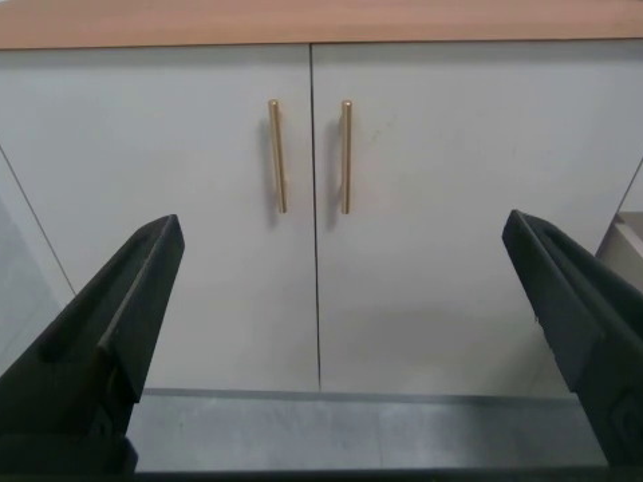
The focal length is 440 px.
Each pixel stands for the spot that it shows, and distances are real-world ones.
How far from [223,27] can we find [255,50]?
3.6cm

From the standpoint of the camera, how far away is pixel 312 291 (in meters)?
0.65

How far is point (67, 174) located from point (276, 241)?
10.54 inches

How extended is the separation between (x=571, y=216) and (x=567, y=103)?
15.4 centimetres

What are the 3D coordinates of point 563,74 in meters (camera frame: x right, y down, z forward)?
(0.242, -0.167, 0.446)

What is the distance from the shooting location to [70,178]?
53.1 cm

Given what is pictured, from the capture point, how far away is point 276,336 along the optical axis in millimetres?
718

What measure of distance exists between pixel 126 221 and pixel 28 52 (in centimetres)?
21.5

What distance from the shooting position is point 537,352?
2.385ft

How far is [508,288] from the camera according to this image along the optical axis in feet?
2.10

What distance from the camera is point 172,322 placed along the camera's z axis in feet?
2.28

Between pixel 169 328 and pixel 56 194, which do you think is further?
pixel 169 328

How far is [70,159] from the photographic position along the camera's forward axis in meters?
0.52

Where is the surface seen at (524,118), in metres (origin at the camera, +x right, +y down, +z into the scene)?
(0.216, -0.131, 0.476)

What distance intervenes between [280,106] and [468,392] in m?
0.62

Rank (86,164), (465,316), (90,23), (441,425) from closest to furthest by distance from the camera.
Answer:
(90,23), (86,164), (465,316), (441,425)

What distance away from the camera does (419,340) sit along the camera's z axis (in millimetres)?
720

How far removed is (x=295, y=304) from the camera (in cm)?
67.0

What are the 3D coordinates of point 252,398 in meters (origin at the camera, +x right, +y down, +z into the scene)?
(-0.146, 0.331, 0.923)

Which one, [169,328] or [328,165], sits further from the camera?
[169,328]

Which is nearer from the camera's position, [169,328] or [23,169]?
[23,169]

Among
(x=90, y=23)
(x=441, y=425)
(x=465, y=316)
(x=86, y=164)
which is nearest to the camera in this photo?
(x=90, y=23)

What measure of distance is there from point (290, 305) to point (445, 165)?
310 millimetres
